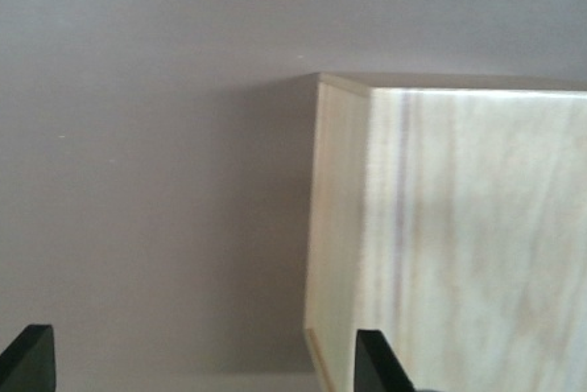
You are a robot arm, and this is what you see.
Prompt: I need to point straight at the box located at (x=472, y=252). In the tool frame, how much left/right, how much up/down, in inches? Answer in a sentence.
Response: Go 8.5 inches to the right and 1.5 inches down.

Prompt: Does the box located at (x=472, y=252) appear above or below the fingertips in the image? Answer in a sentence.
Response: The box located at (x=472, y=252) appears above the fingertips in the image.

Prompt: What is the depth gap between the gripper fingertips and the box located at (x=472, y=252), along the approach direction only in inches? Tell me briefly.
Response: Roughly 11.0 inches ahead of the tips.

